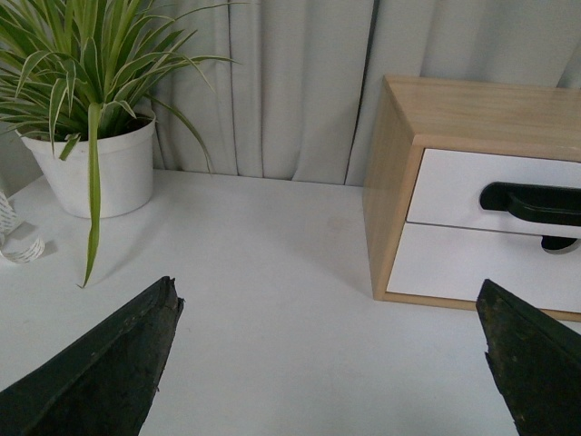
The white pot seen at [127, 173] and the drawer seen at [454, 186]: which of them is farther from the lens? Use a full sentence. Between the white pot seen at [127, 173] and the drawer seen at [454, 186], the more distant from the lens is the white pot.
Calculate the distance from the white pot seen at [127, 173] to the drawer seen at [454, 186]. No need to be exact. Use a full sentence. Between the white pot seen at [127, 173] and the drawer seen at [454, 186], the distance is 17 inches.
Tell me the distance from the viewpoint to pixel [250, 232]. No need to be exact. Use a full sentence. Looking through the camera, pixel [250, 232] is about 22 inches away.
